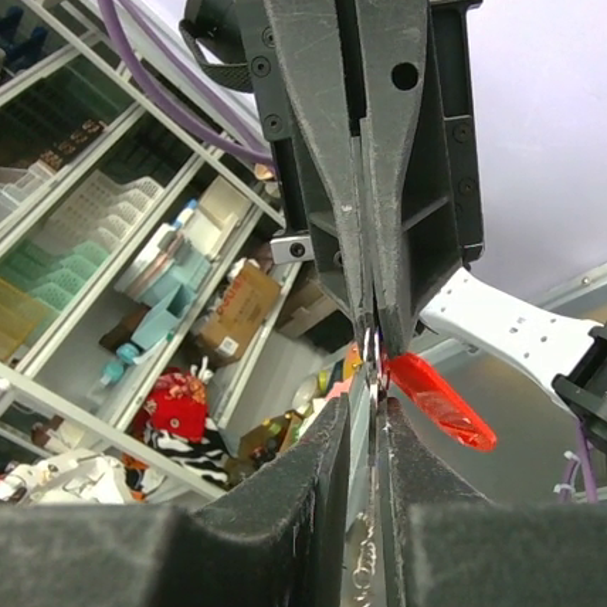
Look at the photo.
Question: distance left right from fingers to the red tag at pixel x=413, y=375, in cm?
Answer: right 1.2

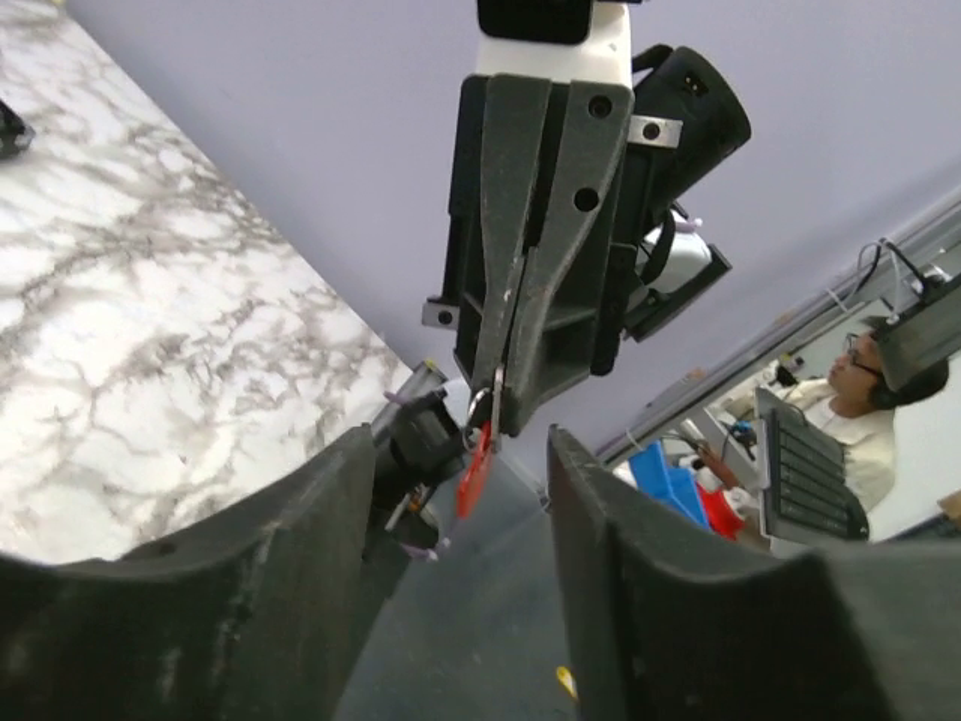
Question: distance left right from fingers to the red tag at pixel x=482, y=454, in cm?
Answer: right 0.6

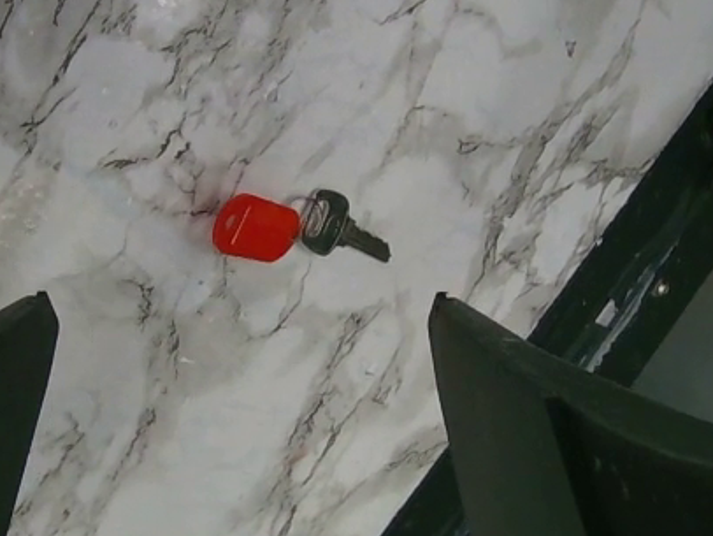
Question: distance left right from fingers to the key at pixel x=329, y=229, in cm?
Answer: right 2.9

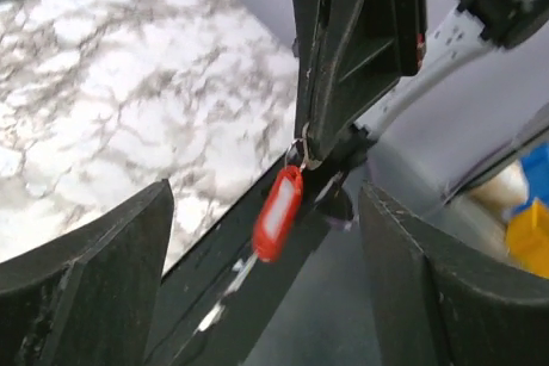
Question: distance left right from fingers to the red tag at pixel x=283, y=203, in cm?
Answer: right 0.6

